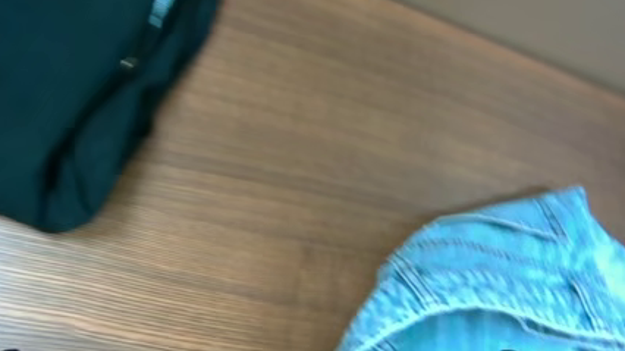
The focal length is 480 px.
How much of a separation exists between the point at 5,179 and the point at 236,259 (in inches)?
6.76

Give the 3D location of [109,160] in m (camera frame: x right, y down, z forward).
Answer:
(-0.136, -0.010, 0.306)

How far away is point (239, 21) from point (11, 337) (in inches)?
12.45

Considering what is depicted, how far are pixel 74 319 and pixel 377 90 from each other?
1.105ft

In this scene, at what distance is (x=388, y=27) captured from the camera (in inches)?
20.09

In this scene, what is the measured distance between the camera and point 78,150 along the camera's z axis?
1.001 ft

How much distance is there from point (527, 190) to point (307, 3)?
29.6cm

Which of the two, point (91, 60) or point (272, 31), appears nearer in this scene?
point (91, 60)

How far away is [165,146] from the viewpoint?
0.372 metres

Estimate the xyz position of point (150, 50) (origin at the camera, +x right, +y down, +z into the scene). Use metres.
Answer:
(-0.123, -0.095, 0.357)

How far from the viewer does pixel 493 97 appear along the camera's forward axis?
54.2 cm

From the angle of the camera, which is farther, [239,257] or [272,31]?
[272,31]

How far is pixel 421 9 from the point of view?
532 mm

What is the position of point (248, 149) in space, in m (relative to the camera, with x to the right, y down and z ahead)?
(-0.055, -0.022, 0.402)

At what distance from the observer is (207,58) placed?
412mm

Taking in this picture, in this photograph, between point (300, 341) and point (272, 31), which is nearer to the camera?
point (300, 341)

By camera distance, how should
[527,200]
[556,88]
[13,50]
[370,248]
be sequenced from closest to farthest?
[13,50] < [370,248] < [527,200] < [556,88]

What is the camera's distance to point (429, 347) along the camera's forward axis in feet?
1.283

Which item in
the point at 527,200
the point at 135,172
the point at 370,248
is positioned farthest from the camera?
the point at 527,200

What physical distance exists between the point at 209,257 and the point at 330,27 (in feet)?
0.848

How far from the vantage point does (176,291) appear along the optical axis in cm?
34.1

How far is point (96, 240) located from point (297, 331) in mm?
168

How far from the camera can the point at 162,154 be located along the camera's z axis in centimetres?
36.9
